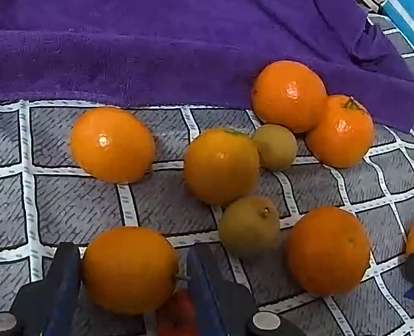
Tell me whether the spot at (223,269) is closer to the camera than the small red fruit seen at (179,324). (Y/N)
N.
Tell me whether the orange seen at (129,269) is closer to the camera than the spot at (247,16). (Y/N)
Y.
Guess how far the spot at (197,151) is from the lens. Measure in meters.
About 0.156 m.
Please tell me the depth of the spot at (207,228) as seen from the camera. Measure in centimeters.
Around 16.1 cm.
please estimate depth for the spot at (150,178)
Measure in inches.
6.4 in, roughly.
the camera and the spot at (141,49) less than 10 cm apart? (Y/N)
N.
